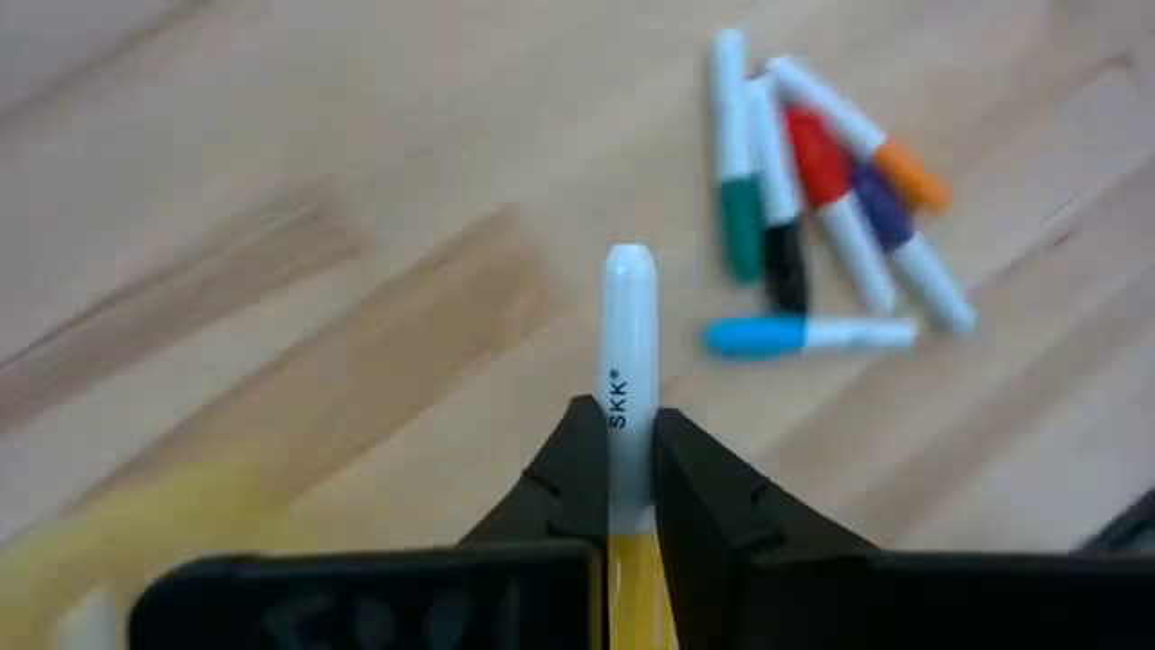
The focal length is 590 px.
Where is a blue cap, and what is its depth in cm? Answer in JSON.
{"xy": [740, 336], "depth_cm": 20.9}
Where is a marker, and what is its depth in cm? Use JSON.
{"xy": [876, 147], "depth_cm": 20.7}
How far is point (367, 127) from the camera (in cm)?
18.6
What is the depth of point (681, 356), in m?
0.215
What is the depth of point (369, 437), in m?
0.199
